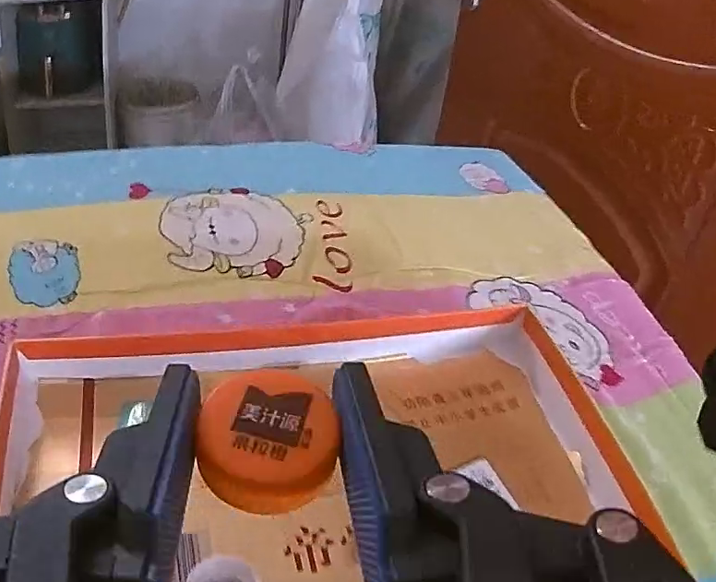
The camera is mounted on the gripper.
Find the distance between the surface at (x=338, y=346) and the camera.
I'd say 31.6 cm.
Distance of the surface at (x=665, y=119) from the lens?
It's 62.8 cm away.
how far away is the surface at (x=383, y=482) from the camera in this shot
8.8 cm or so.
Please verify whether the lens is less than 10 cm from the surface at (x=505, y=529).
yes
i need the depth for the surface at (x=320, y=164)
Estimated at 52.3 cm.
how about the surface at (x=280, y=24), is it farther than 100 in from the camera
no
